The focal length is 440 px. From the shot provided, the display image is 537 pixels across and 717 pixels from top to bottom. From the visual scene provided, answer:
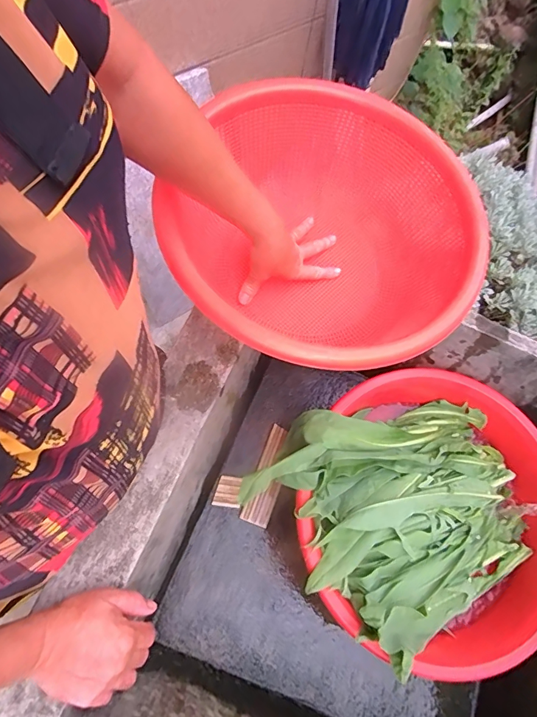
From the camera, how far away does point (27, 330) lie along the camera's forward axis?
20.6cm

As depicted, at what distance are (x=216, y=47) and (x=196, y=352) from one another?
2.411 ft

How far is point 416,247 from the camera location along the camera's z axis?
632 millimetres

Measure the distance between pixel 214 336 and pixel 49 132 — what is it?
384 millimetres

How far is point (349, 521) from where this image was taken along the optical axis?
0.59 meters

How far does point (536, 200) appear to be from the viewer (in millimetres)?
1100

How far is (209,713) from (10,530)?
0.42 m

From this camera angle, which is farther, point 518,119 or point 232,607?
point 518,119

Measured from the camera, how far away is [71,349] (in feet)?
0.79

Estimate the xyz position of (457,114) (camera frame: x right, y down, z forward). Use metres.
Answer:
(0.614, -0.791, 1.418)

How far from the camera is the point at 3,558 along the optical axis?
0.941 feet

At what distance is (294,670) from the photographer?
2.101 ft

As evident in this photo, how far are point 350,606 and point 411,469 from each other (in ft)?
0.72

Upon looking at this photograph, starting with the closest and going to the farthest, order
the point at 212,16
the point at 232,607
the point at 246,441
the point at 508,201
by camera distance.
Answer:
the point at 232,607
the point at 246,441
the point at 212,16
the point at 508,201

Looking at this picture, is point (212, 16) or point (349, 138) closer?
point (349, 138)

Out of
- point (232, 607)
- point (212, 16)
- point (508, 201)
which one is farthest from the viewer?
point (508, 201)

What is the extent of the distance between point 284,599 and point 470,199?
0.62 meters

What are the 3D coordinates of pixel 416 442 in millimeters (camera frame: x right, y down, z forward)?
(236, 134, 696)

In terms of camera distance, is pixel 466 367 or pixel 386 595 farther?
pixel 466 367

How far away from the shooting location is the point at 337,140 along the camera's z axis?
612 mm

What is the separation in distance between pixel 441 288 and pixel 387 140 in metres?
0.21

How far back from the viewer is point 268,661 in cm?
63.9

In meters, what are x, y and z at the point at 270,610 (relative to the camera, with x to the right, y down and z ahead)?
(0.002, 0.384, 0.666)
